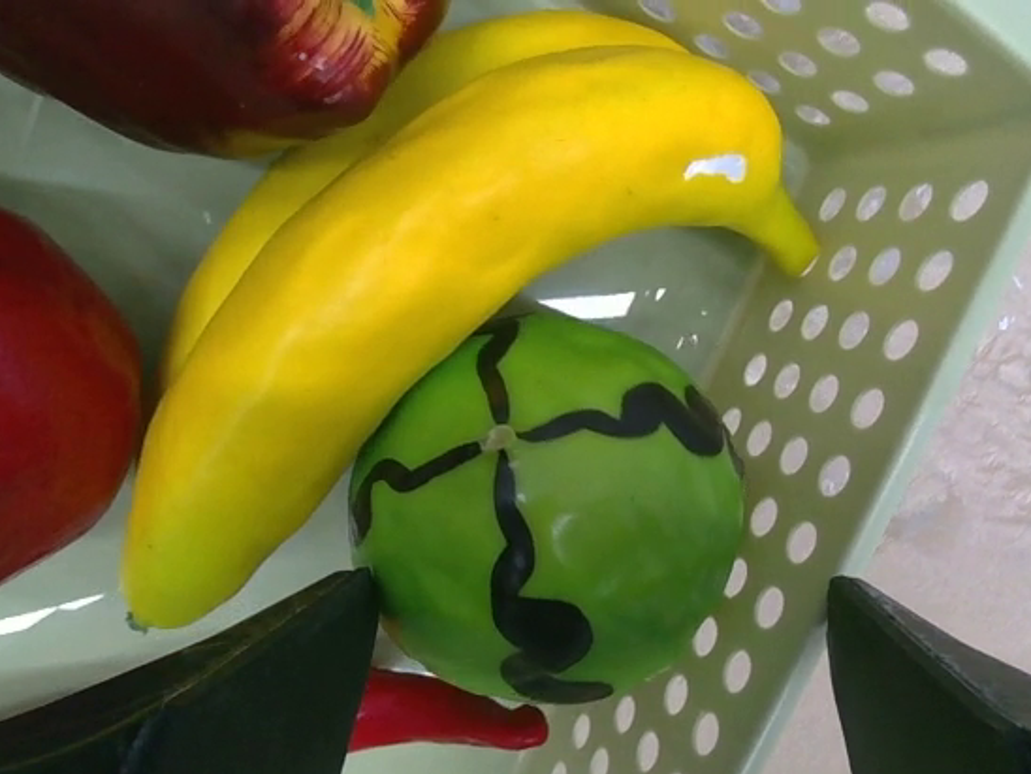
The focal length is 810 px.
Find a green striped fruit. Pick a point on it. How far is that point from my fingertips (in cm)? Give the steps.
Where the fingertips would meet: pixel (598, 590), depth ≈ 14.8 cm
Green striped fruit: pixel (554, 511), depth ≈ 12.7 cm
Ahead = object depth − fingertip depth = 12.7 − 14.8 = -2.1 cm
Right of the fingertips ≈ -0.6 cm
Down from the fingertips ≈ -1.6 cm
Straight-line distance = √(ahead² + right² + down²) = √((-2.1)² + (-0.6)² + (-1.6)²) = 2.7 cm
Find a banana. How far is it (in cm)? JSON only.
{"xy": [435, 285], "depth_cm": 13.2}
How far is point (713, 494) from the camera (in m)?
0.140
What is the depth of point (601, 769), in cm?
19.8
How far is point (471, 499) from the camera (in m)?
0.129
